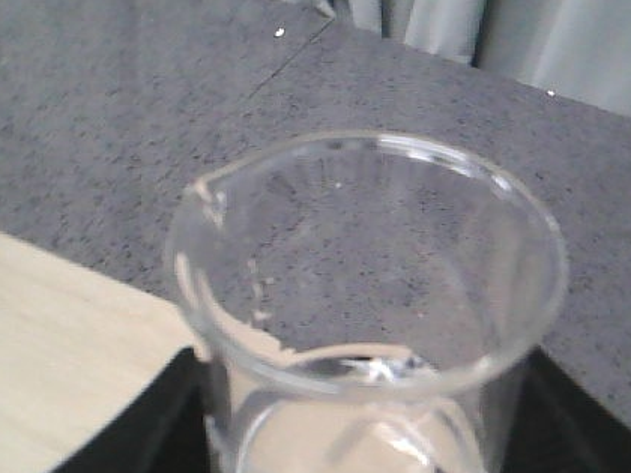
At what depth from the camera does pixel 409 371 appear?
0.146 m

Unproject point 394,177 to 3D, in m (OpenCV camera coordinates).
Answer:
(0.012, -0.009, 0.113)

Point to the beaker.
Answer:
(365, 350)

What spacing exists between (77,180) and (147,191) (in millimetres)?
39

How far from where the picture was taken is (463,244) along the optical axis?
0.122 metres

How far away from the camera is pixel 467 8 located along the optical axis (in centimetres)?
53.4

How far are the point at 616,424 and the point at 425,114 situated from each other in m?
0.435

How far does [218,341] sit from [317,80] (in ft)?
1.488

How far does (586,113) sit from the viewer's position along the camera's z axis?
1.738ft

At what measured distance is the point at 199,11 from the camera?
0.575 meters

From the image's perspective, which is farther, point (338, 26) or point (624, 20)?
point (338, 26)

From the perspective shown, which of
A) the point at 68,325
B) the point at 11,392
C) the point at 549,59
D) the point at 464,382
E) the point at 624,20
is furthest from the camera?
the point at 549,59

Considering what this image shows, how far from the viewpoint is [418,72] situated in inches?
21.56

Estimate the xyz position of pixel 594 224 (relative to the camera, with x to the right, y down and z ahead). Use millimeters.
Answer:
(171, -7, 443)

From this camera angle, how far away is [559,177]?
18.60 inches

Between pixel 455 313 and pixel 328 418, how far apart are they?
0.137 ft

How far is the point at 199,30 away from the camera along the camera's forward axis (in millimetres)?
555

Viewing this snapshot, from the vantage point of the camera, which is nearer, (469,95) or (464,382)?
(464,382)
